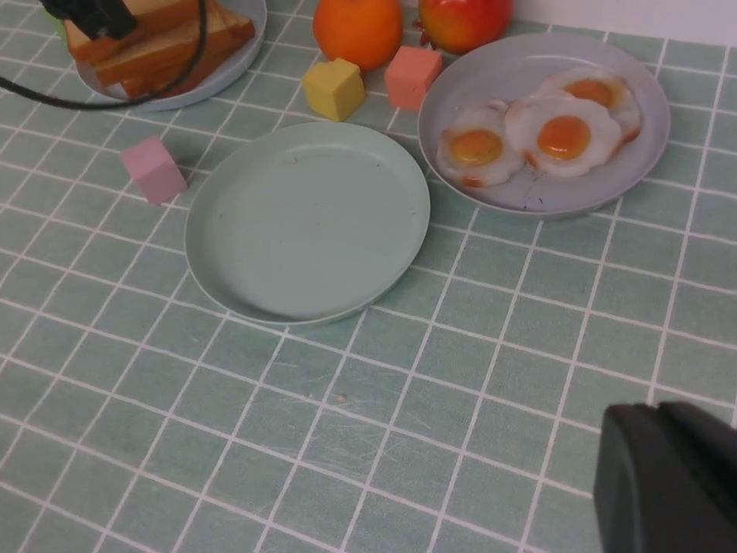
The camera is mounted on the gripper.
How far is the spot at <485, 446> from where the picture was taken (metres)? 0.424 metres
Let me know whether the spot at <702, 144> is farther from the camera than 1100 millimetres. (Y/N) N
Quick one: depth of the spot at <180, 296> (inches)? 20.6 inches
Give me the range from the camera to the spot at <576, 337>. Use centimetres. 45.3 centimetres
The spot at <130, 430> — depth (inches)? 18.5 inches
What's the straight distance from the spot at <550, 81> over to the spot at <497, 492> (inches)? 13.2 inches
